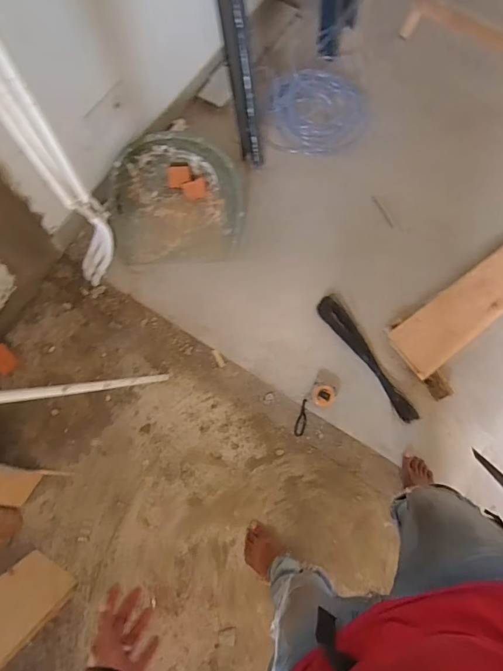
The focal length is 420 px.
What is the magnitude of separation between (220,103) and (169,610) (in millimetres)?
1737

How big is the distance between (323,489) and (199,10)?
5.164 feet

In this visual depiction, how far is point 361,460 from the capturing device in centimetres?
122.7

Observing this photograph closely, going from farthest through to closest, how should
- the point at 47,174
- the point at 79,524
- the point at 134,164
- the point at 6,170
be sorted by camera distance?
1. the point at 134,164
2. the point at 79,524
3. the point at 6,170
4. the point at 47,174

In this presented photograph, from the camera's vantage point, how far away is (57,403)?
126.7cm

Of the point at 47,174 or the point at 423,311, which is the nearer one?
the point at 47,174

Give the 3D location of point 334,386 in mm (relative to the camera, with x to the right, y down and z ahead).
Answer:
(257, 159, 1299)

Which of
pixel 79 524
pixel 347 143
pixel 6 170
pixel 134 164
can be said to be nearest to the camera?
pixel 6 170

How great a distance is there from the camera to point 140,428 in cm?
128.4

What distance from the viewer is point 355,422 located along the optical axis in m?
1.271

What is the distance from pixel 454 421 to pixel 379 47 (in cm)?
157.4

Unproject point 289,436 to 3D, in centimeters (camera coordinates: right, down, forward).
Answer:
(11.6, 30.6, 126.8)

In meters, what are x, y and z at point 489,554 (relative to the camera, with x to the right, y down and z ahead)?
(0.298, 0.273, 0.521)

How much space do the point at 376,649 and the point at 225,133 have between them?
1644 millimetres

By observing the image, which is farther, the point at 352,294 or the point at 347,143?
the point at 347,143

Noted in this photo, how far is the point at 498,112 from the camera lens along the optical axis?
5.372 ft

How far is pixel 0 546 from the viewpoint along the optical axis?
1125 millimetres

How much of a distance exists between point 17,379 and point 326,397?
956 mm

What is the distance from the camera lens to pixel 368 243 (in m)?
1.489

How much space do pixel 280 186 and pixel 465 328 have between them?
2.624 feet

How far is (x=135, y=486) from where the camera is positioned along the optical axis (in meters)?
1.223

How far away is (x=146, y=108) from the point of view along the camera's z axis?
1404mm

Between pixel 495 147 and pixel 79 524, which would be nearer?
pixel 79 524
